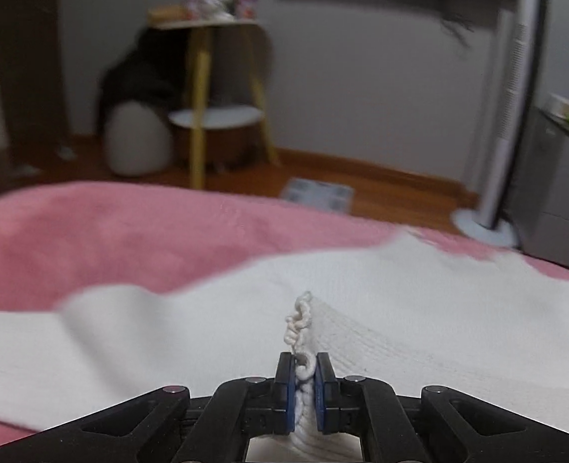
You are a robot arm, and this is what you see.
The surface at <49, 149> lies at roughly 216 cm from the camera.
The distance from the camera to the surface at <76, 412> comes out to 18 cm.
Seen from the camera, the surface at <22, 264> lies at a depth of 30 cm.
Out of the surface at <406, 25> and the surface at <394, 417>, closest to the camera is the surface at <394, 417>.
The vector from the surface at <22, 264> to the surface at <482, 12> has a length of 162 cm.
